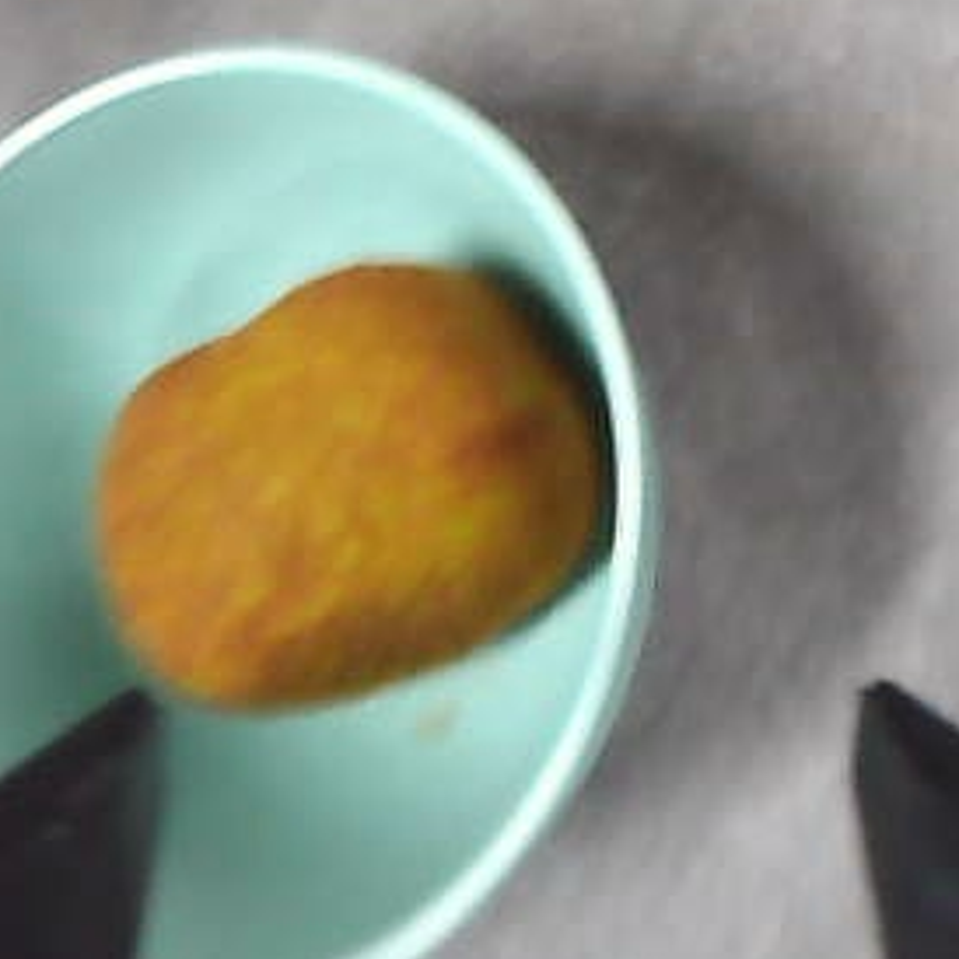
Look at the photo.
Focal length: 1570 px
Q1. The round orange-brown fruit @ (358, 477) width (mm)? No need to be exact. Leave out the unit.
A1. 69

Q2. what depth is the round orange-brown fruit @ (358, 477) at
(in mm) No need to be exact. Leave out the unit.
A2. 199

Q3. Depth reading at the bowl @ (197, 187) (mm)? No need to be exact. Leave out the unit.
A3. 226

